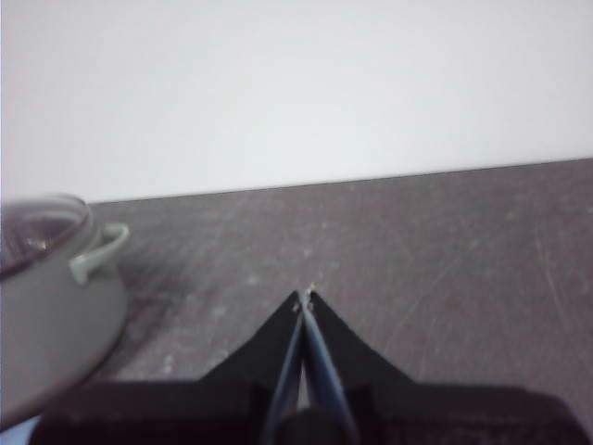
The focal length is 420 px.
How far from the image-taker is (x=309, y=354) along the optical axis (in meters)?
0.109

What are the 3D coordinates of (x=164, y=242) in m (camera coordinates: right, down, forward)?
(-0.216, 0.033, 0.647)

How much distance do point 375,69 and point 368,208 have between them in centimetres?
23.1

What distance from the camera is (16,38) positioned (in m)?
0.741

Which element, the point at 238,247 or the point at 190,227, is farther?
the point at 190,227

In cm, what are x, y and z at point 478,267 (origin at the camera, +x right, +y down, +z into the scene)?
(19.3, 5.1, 46.5)

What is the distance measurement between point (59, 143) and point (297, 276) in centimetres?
61.6

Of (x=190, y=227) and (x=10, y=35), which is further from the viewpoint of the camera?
(x=10, y=35)

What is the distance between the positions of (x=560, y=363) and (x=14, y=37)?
93.6 centimetres

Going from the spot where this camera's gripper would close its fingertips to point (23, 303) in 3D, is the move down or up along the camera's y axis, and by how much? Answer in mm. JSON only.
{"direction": "down", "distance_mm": 37}

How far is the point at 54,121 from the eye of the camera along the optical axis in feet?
2.649

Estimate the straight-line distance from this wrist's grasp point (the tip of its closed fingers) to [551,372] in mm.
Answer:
284

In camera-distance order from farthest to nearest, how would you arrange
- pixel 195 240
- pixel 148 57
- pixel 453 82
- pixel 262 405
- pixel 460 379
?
pixel 148 57, pixel 453 82, pixel 195 240, pixel 460 379, pixel 262 405

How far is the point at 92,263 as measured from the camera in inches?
14.06

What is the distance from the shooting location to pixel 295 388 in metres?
0.109

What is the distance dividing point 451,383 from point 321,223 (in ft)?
1.098

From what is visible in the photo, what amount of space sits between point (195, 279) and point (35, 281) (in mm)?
219

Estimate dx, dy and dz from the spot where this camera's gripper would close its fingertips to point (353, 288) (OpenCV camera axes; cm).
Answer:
(5.5, 4.9, 32.9)

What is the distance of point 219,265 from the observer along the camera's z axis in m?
0.556

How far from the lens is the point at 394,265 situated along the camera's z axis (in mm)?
492

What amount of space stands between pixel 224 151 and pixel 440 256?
46.2 centimetres

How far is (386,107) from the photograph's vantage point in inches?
27.96

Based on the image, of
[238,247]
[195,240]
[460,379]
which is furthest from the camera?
[195,240]

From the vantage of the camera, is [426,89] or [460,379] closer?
[460,379]

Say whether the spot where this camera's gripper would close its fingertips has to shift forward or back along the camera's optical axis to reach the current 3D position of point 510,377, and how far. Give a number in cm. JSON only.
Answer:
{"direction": "forward", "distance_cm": 19.1}

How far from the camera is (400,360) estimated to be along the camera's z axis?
35.7 centimetres

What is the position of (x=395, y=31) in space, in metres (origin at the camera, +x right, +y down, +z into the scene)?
(0.143, -0.297, 0.656)
